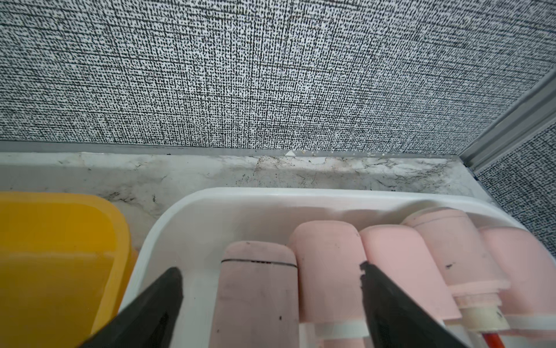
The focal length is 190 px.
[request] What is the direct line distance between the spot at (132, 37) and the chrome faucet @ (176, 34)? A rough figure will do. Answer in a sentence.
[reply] No chrome faucet in view, so I can't say.
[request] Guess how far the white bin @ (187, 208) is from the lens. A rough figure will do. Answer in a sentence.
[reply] The white bin @ (187, 208) lies at roughly 0.16 m from the camera.
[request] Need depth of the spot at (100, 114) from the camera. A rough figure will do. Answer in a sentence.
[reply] The distance from the camera to the spot at (100, 114) is 0.28 m.
